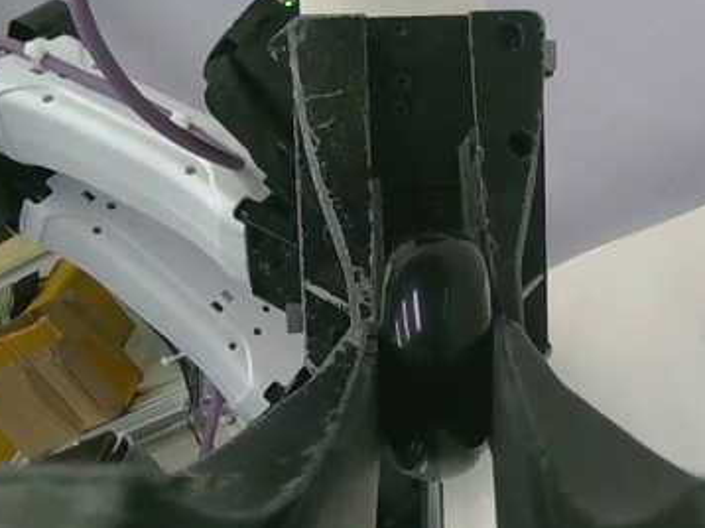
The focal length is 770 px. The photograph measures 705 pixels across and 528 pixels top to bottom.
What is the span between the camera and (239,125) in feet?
1.074

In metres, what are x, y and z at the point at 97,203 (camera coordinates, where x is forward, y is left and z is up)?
(0.487, 0.154, 0.037)

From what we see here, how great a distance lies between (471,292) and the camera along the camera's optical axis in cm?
13.6

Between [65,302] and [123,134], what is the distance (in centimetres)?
56.4

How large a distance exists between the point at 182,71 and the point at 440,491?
1.529 feet

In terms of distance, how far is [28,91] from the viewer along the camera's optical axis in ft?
1.398

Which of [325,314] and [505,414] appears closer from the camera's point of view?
[505,414]

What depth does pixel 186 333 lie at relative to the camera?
501 millimetres

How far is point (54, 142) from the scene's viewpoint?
16.85 inches

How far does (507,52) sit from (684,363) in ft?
1.335

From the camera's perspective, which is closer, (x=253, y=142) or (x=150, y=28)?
(x=253, y=142)

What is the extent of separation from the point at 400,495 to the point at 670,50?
475mm

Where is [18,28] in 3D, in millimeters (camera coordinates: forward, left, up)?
(447, 185, 132)

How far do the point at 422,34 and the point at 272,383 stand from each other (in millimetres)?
317

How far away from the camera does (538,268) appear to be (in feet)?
0.733

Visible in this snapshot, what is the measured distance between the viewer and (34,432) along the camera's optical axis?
93.9cm

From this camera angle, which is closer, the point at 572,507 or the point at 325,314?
the point at 572,507

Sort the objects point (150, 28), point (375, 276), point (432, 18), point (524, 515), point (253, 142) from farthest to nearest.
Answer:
point (150, 28) > point (253, 142) > point (432, 18) > point (375, 276) > point (524, 515)

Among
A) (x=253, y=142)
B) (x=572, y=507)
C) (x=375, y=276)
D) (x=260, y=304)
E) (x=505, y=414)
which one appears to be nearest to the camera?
(x=572, y=507)

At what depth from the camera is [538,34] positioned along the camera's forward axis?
0.207 m

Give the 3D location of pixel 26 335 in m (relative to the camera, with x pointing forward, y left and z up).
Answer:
(0.876, 0.349, -0.077)

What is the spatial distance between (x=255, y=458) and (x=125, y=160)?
0.345 metres

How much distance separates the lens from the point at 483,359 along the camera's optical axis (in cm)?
13.3
